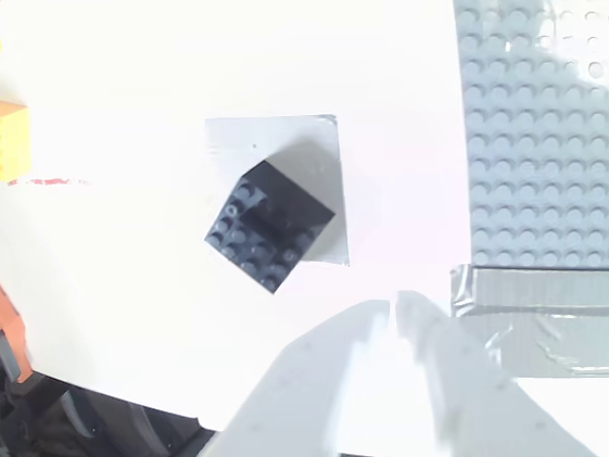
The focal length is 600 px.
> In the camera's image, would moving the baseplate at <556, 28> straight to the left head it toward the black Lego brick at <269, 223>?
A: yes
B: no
A
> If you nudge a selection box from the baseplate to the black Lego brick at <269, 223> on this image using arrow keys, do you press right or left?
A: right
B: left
B
